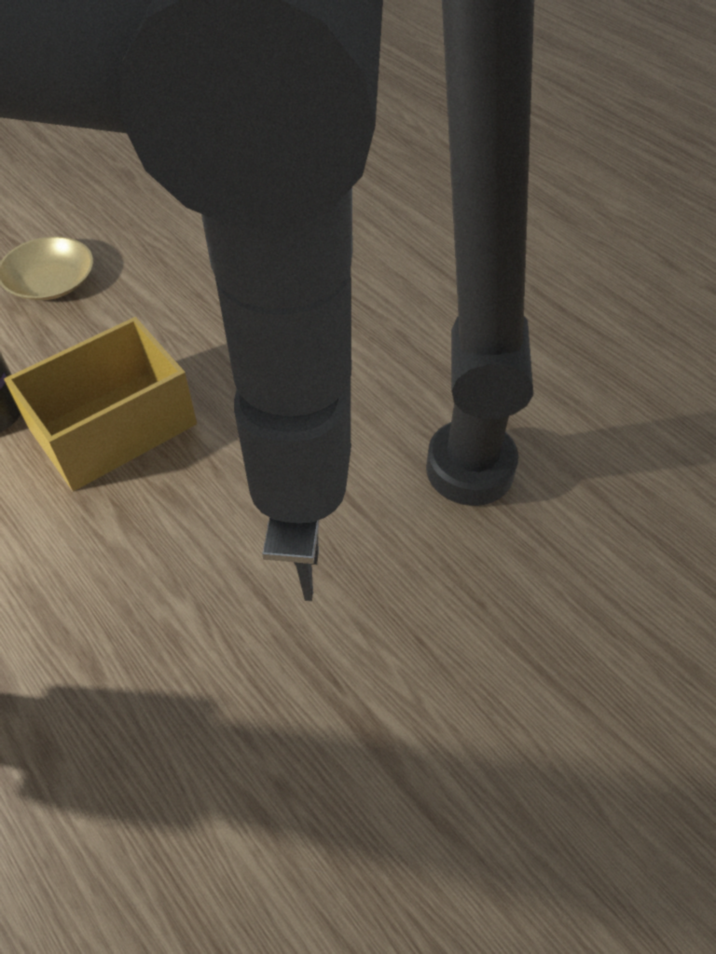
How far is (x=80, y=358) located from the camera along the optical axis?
0.83m

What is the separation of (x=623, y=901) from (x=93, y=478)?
1.958ft

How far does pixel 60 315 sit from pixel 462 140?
0.61 metres

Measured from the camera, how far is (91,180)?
111.9cm

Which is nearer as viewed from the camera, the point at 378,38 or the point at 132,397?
the point at 378,38

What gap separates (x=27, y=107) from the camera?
21.4cm

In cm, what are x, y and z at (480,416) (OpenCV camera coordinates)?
(10.6, -5.2, 70.3)

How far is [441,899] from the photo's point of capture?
0.60m

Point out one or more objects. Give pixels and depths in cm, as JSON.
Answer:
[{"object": "bin", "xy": [97, 388], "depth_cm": 87.1}]

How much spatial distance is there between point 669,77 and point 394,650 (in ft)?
3.54

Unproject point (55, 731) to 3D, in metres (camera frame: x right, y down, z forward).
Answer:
(-0.249, 0.210, 0.669)

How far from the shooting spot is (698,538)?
0.78 metres

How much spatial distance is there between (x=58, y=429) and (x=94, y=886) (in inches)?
17.75

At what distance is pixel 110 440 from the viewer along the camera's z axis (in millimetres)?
796

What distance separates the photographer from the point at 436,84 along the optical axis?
127.3 centimetres

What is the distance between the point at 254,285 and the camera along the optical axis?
0.26 meters

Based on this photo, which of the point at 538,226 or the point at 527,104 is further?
the point at 538,226

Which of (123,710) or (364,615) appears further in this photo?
(364,615)
